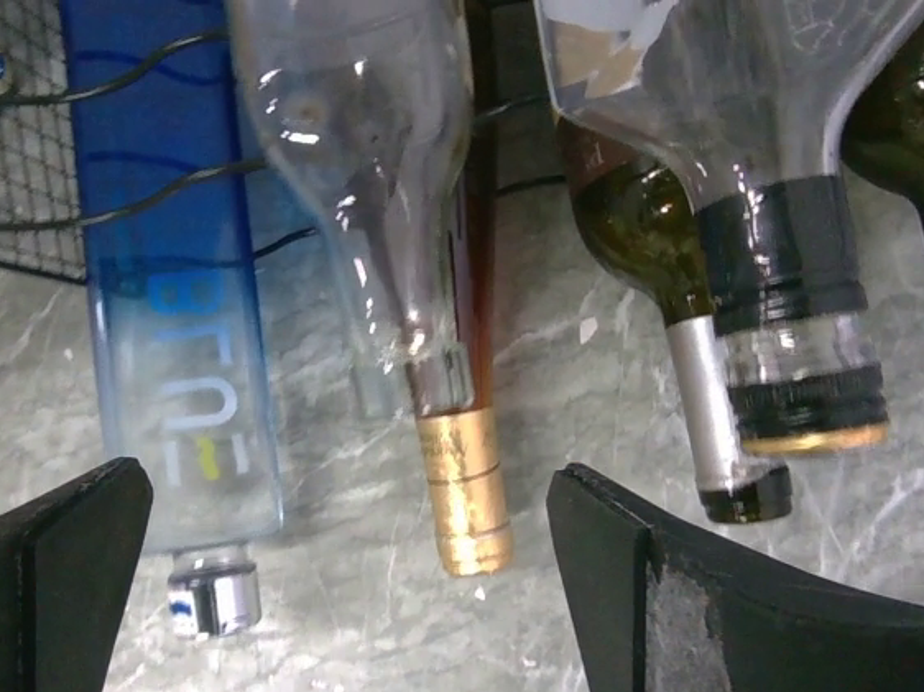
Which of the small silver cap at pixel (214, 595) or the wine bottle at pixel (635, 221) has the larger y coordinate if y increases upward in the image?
the wine bottle
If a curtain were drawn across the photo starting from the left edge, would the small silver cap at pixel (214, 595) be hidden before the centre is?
yes
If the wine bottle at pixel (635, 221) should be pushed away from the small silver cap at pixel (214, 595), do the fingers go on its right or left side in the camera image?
left
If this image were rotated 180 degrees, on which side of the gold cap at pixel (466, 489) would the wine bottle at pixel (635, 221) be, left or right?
left
